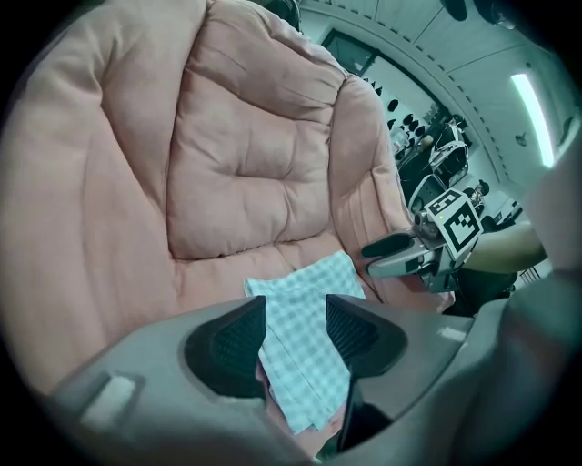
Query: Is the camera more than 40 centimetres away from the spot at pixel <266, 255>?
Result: no
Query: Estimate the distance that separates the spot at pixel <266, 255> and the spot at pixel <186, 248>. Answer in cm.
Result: 15.8 centimetres
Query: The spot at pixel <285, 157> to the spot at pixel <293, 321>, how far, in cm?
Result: 32.0 centimetres
